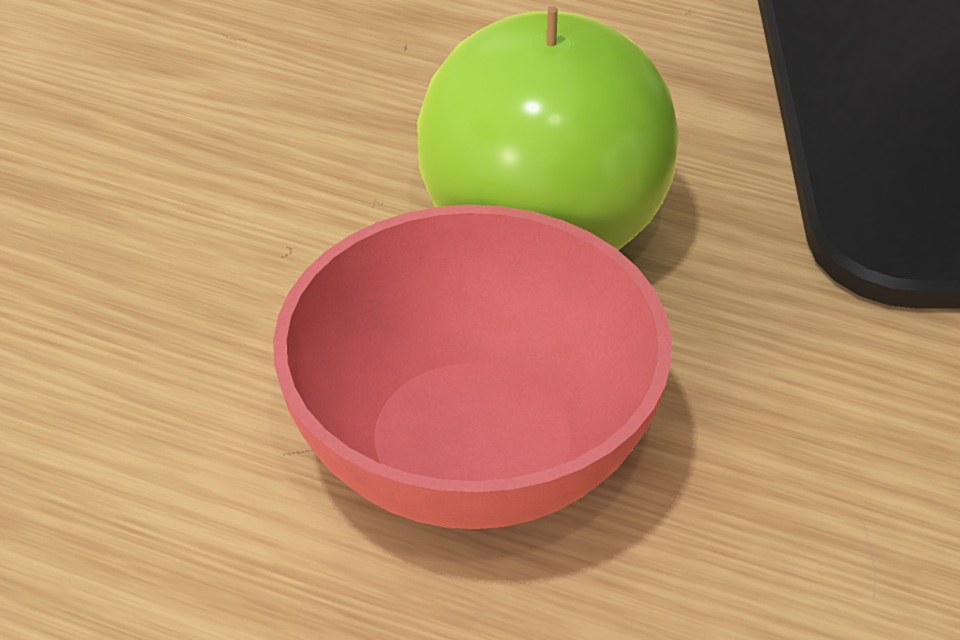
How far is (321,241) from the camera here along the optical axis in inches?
19.35

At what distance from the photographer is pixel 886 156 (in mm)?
501

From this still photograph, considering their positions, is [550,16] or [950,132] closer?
[550,16]

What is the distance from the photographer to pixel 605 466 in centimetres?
39.5

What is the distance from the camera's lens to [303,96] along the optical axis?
0.535m

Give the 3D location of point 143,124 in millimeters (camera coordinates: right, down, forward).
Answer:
(-96, -56, 526)

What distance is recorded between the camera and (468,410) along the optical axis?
0.444 meters

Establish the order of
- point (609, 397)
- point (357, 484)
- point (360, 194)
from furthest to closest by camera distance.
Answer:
point (360, 194), point (609, 397), point (357, 484)

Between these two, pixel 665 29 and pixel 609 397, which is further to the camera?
pixel 665 29

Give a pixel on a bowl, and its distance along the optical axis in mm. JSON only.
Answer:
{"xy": [472, 363], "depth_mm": 455}

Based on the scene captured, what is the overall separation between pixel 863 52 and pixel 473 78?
14.2 cm

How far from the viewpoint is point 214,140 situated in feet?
1.708

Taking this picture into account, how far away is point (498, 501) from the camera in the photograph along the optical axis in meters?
0.387

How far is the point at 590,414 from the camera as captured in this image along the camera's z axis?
0.437 metres

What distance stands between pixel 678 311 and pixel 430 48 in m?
0.129

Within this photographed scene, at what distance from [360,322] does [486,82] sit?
0.216 ft

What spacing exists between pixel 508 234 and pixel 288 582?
10.0cm

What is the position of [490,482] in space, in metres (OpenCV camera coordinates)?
(0.002, 0.034, 0.385)
